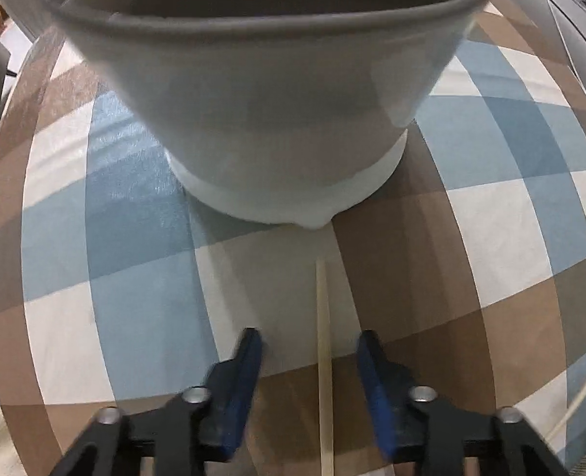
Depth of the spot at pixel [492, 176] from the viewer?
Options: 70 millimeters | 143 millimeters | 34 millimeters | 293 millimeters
143 millimeters

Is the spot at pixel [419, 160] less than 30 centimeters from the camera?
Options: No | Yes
Yes

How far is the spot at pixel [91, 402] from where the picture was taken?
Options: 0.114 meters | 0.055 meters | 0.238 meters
0.114 meters

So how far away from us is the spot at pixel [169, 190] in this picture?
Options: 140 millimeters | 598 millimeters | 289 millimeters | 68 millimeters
140 millimeters

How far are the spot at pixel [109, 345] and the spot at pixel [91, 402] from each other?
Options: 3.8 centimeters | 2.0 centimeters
3.8 centimeters

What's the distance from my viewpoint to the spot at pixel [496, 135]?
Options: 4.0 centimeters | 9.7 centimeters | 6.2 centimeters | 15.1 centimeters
15.1 centimeters

